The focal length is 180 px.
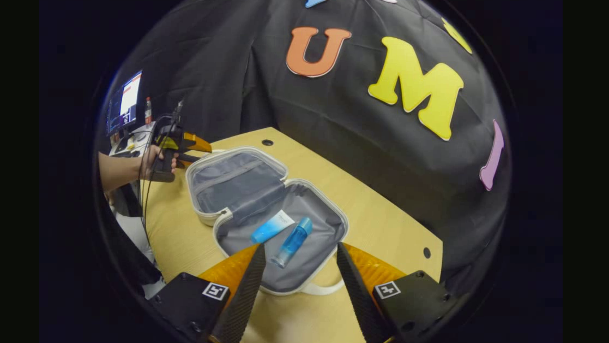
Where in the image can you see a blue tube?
(272, 227)

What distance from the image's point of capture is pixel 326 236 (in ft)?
1.329

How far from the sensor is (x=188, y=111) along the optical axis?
63.3 centimetres

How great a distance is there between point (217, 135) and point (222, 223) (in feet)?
1.837

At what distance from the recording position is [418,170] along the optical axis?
1.686 feet

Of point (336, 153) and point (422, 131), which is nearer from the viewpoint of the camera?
point (422, 131)

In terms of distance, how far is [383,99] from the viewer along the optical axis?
0.498 meters

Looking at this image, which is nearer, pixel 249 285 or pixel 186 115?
pixel 249 285

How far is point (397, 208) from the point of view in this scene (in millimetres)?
566

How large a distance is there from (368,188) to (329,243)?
0.344 metres

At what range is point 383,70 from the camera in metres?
0.436

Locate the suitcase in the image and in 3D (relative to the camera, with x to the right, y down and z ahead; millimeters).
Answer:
(257, 204), at (-104, 83, 364)

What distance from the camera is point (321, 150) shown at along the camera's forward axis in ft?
2.496

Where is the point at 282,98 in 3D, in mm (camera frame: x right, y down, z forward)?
(-94, -364, 682)

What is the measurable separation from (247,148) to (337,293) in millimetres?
558

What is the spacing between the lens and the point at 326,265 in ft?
1.147

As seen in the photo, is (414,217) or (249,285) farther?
(414,217)

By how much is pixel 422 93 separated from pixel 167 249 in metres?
0.914

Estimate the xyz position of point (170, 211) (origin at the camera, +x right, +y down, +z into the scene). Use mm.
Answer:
(-372, 123, 357)
